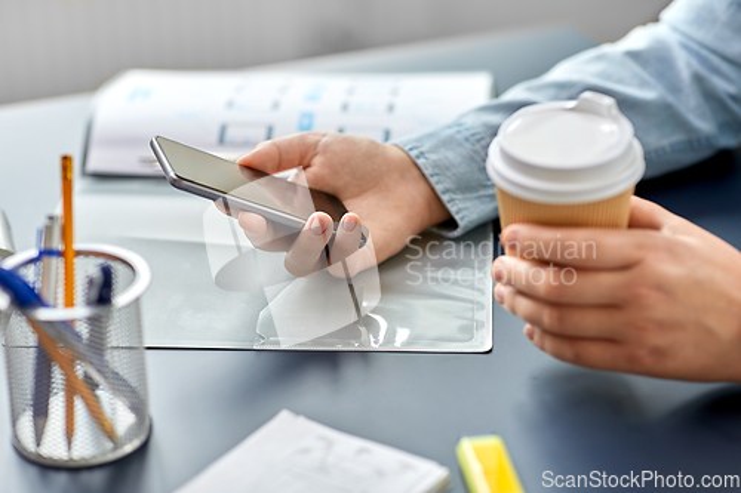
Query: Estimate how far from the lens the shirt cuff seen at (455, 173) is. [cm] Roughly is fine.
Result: 85 centimetres.
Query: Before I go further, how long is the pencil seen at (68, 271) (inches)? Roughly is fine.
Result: 6 inches.
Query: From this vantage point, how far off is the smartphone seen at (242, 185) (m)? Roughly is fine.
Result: 0.72 metres.
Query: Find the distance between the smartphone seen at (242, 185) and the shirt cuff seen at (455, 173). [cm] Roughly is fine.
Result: 20 centimetres.
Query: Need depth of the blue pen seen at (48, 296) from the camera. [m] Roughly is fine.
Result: 0.59 metres.
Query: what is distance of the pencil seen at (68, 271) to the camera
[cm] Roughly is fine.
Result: 60 centimetres.
